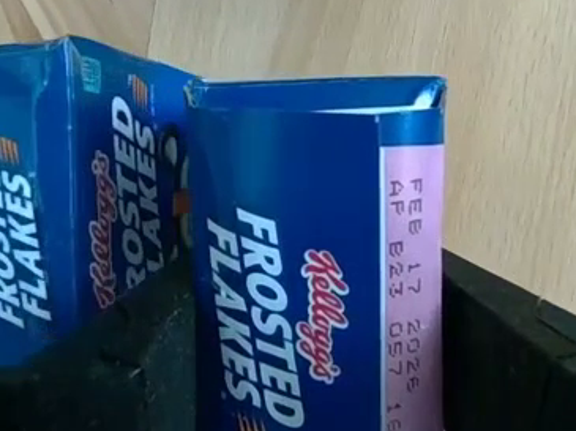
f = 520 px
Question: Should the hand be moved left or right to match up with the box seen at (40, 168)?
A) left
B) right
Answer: A

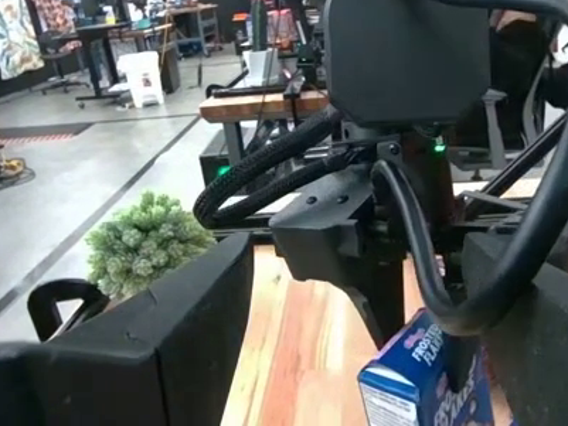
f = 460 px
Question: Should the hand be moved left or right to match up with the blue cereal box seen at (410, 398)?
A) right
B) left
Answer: A

